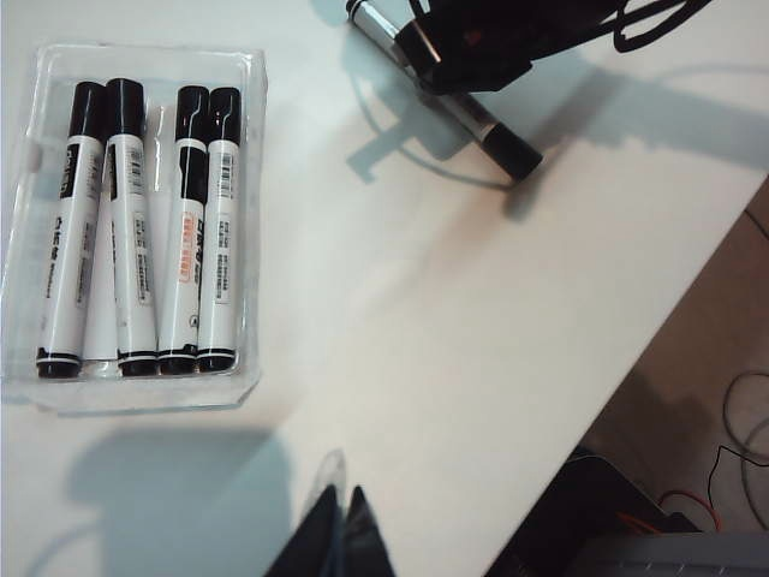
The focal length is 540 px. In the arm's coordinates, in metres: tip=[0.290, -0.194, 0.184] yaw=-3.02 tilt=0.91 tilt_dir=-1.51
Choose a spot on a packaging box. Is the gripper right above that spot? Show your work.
Packaging box: at (248, 218)
Where the gripper would land: (339, 515)
Error right in the picture ≈ -0.051 m
Error up in the picture ≈ 0.128 m
Picture right, in the arm's axes = (cos(yaw), sin(yaw)) = (cos(-3.02), sin(-3.02)) = (-0.993, -0.121)
Picture up, in the arm's axes = (-sin(yaw), cos(yaw)) = (0.121, -0.993)
Move = error right * picture right + error up * picture up = -0.051 * (-0.993, -0.121) + 0.128 * (0.121, -0.993) = (0.066, -0.121) m
New position = tip + move = (0.290, -0.194) + (0.066, -0.121) = (0.356, -0.315) m
Distance to move = sqrt(0.066^2 + (-0.121)^2) = 0.138 m
Lined up (within 0.02 m)? 0.138 >= 0.02, so no
